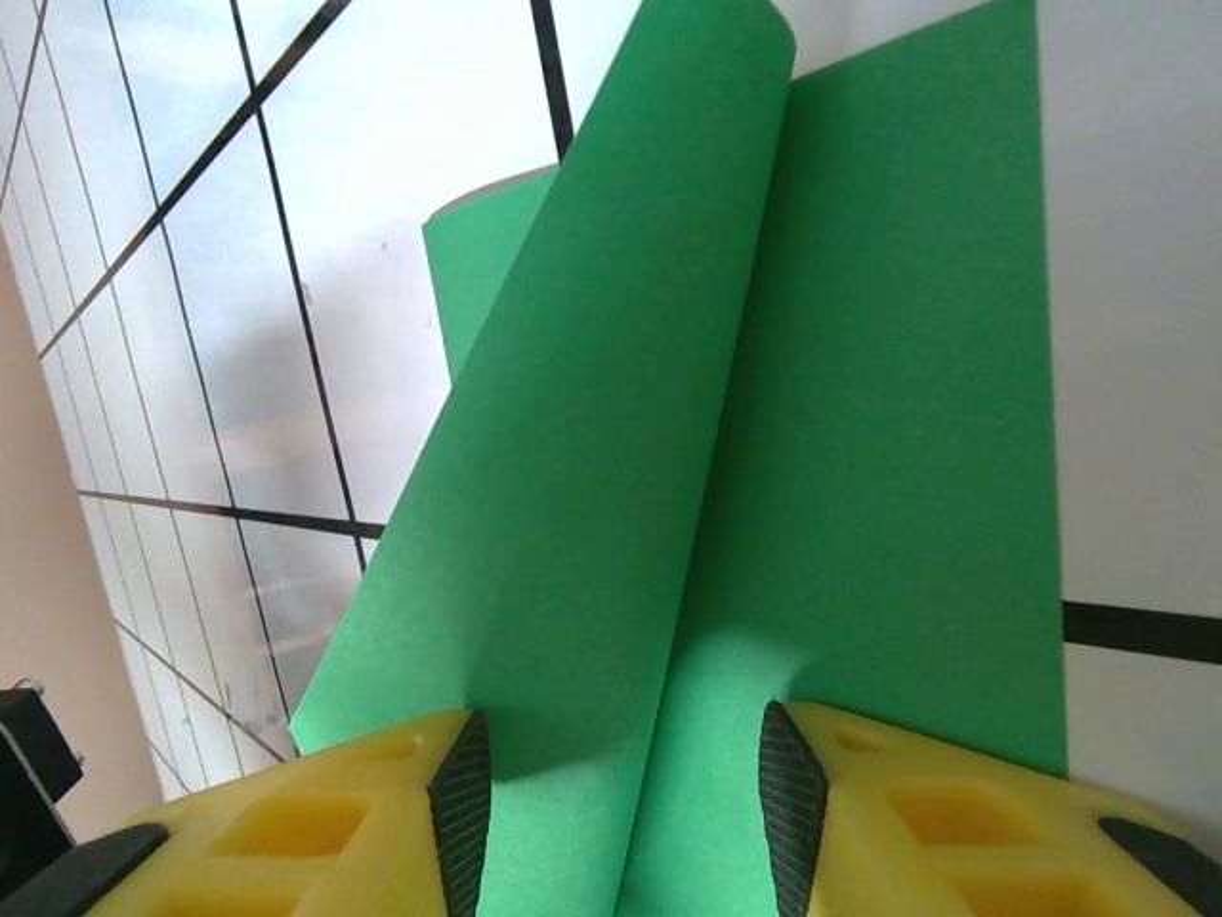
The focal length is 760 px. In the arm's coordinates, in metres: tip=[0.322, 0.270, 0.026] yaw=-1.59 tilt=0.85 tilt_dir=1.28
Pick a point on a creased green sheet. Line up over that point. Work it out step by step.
Creased green sheet: at (875, 577)
Spot straight below the gripper: (628, 744)
Error right in the picture: about 0.024 m
Error up in the picture: about 0.025 m
Picture right, in the arm's axes = (cos(yaw), sin(yaw)) = (cos(-1.59), sin(-1.59)) = (-0.019, -1.000)
Picture up, in the arm's axes = (-sin(yaw), cos(yaw)) = (1.000, -0.019)
Move = error right * picture right + error up * picture up = 0.024 * (-0.019, -1.000) + 0.025 * (1.000, -0.019) = (0.025, -0.024) m
Target = tip + move = (0.322, 0.270) + (0.025, -0.024) = (0.347, 0.246) m
Distance to move = sqrt(0.025^2 + (-0.024)^2) = 0.035 m
Lined up to begin with (within 0.02 m)? 0.035 >= 0.02, so no
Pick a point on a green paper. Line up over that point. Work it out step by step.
Green paper: at (472, 239)
Spot straight below the gripper: (628, 744)
Error right in the picture: about -0.046 m
Error up in the picture: about 0.062 m
Picture right, in the arm's axes = (cos(yaw), sin(yaw)) = (cos(-1.59), sin(-1.59)) = (-0.019, -1.000)
Picture up, in the arm's axes = (-sin(yaw), cos(yaw)) = (1.000, -0.019)
Move = error right * picture right + error up * picture up = -0.046 * (-0.019, -1.000) + 0.062 * (1.000, -0.019) = (0.063, 0.045) m
Target = tip + move = (0.322, 0.270) + (0.063, 0.045) = (0.385, 0.315) m
Distance to move = sqrt(0.063^2 + 0.045^2) = 0.077 m
Lined up to begin with (within 0.02 m)? 0.077 >= 0.02, so no
